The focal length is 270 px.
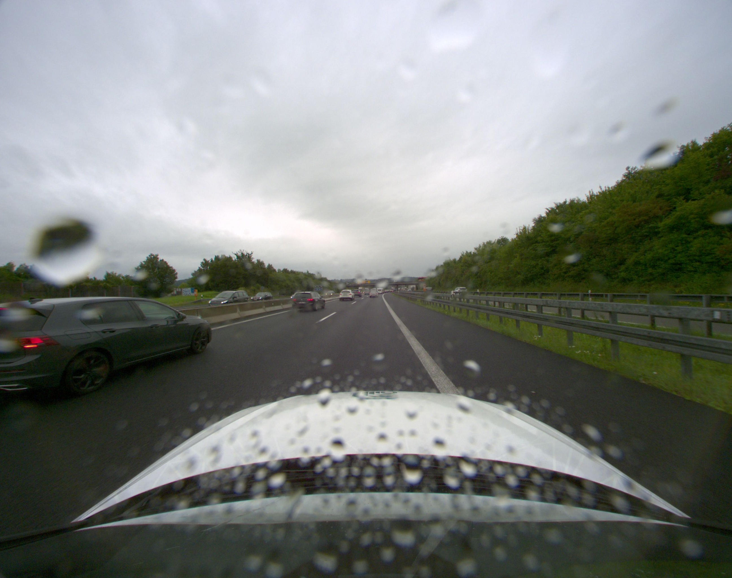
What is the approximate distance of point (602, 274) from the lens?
84.7 feet

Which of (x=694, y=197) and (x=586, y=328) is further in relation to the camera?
(x=694, y=197)

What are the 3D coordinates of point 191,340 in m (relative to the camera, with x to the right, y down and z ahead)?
(-4.24, 1.24, 6.45)

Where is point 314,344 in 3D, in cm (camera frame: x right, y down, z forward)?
(-162, 161, 783)

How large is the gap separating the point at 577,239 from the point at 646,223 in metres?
6.82

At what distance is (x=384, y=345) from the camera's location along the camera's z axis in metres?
7.48

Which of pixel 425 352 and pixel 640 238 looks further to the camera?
pixel 640 238

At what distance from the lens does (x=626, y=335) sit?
17.1 feet

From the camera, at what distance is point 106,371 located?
14.6 feet

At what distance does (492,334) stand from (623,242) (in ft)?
79.8

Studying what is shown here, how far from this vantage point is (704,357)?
12.9 ft

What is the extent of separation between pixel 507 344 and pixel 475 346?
93 centimetres

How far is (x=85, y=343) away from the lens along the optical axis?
4120mm

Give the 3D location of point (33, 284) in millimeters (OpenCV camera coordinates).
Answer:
(-61028, -423, 49478)

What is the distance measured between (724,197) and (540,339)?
69.9 ft

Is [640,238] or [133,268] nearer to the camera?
[640,238]

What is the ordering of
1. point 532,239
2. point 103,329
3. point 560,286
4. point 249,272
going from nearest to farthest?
1. point 103,329
2. point 560,286
3. point 532,239
4. point 249,272

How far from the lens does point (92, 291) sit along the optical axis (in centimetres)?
6077

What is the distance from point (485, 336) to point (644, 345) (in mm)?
4103

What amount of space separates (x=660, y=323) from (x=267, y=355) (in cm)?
1175

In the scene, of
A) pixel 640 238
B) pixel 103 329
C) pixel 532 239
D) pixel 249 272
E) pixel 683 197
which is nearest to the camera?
pixel 103 329

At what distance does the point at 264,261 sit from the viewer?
257ft

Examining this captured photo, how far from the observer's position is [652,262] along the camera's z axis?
830 inches
